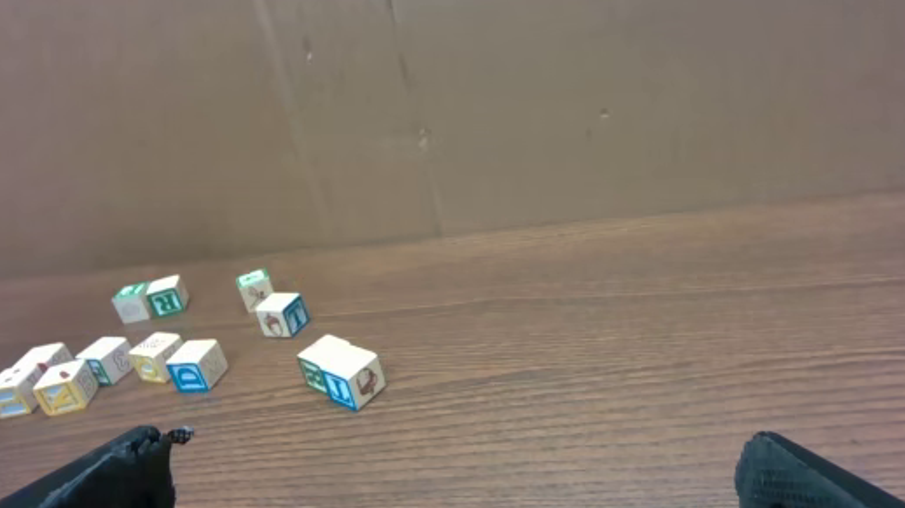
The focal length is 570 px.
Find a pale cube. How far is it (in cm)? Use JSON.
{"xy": [107, 355], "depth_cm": 48.5}
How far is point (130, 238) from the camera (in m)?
0.758
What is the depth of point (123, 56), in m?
0.632
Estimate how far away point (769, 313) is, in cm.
41.6
